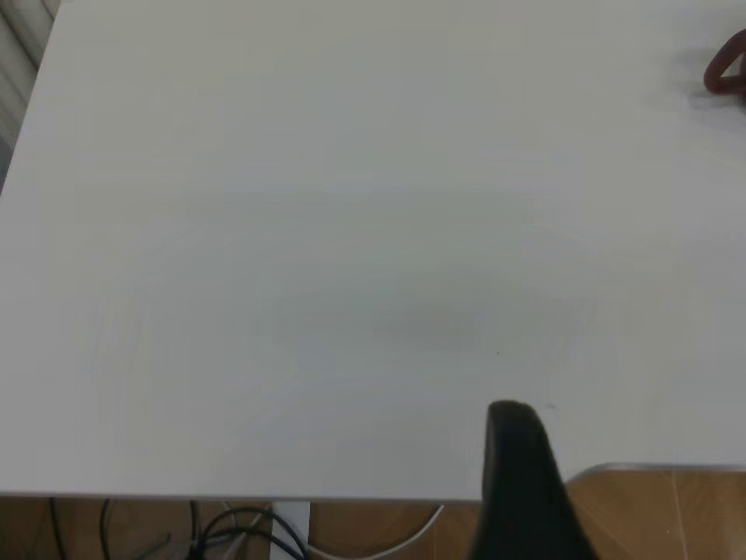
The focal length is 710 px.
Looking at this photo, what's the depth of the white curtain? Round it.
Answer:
That's 0.66 metres.
